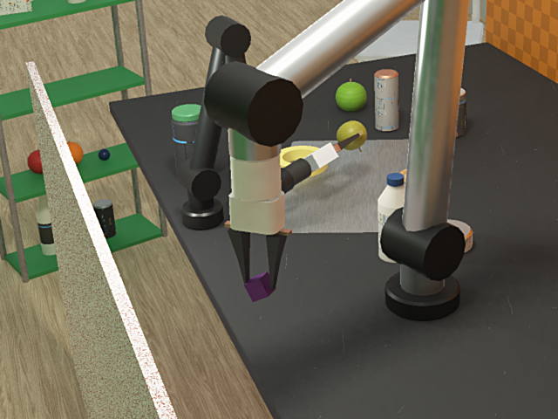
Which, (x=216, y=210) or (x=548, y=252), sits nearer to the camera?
(x=548, y=252)

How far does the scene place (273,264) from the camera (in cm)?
160.1

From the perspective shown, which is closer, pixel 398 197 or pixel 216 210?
pixel 398 197

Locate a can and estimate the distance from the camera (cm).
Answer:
(386, 100), 251.2 cm

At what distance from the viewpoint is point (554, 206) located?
2168 mm

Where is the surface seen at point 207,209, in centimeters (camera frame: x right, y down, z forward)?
(-13.7, 0.1, 215.8)

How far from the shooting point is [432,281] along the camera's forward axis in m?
1.818

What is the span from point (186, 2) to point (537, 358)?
199.48 inches

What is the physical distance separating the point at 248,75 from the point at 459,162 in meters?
0.974

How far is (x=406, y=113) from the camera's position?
2.650 meters

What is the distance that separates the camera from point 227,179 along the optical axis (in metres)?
2.366

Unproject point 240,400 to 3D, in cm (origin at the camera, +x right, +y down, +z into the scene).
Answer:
(-10.2, 49.9, 295.8)

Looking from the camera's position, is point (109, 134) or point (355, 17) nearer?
point (355, 17)

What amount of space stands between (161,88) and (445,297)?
3.526m

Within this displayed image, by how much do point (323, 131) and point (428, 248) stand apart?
33.91 inches

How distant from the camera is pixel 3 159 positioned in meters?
3.409

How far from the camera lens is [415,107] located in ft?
5.663

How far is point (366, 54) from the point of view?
13.169 feet
